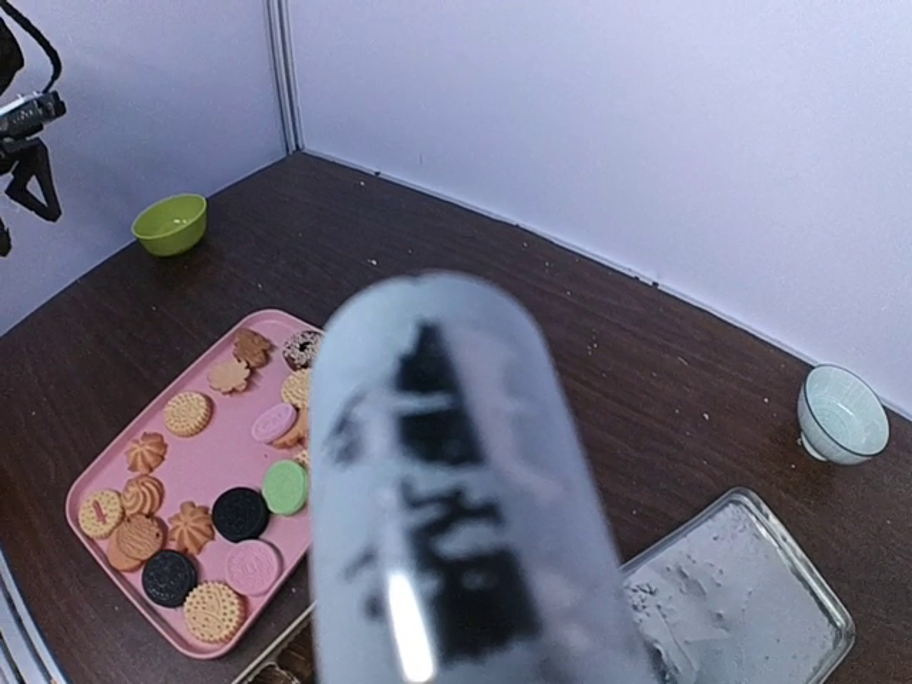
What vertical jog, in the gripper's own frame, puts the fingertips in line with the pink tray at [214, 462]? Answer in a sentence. The up/down offset of the pink tray at [214, 462] from the tool axis, in the gripper frame, is 159 millimeters down.
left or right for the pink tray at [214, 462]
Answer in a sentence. From the hand's current position, the pink tray at [214, 462] is to the left.
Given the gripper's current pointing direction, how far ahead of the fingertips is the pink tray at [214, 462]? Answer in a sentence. Depth-wise, along the approach, the pink tray at [214, 462] lies in front of the fingers by 234 millimeters.
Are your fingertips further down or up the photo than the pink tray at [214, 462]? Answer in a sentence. The fingertips are further down in the photo.
